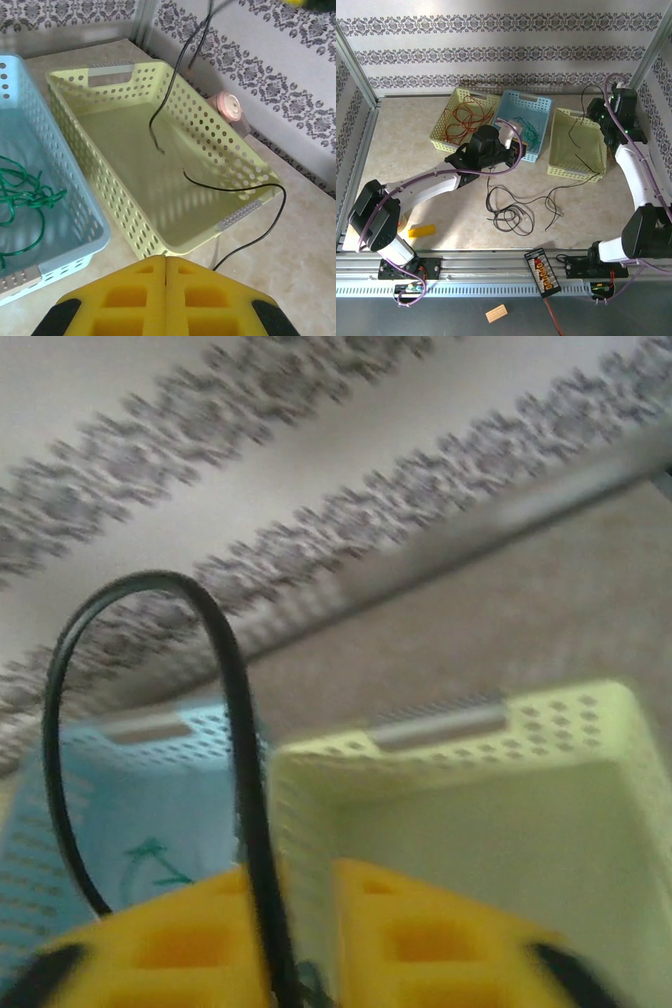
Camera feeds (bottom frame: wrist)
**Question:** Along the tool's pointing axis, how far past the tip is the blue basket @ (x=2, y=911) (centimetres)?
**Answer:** 21.3 cm forward.

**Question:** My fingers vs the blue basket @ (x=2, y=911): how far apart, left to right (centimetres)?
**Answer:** Roughly 21.6 cm to the left.

